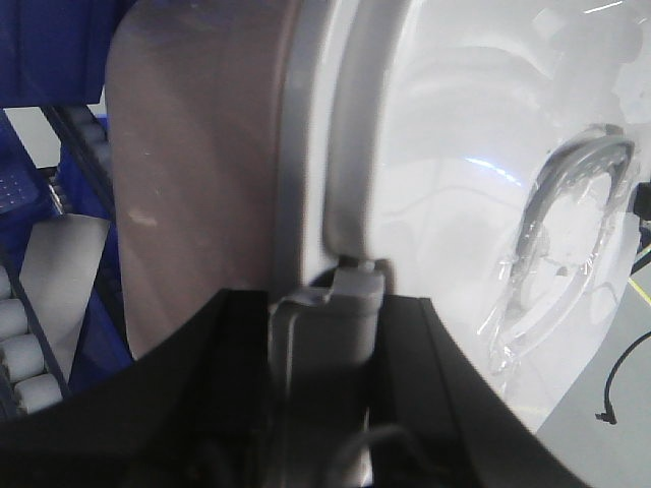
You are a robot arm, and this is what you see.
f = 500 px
I want to know how far the white bin @ x=458, y=153 is from the camera.
Answer: ~5.6 inches
I want to know how far point x=311, y=227 is from the camera.
Answer: ~4.5 inches
I want to know how far point x=184, y=259 is from the camera.
Answer: ~6.0 inches
I want to know how far point x=174, y=426 is from the camera.
Answer: ~2.7 inches
I want to know how far point x=176, y=400 is from the camera.
Answer: ~2.8 inches
I want to know how far point x=352, y=318 is from the camera.
Answer: ~4.0 inches
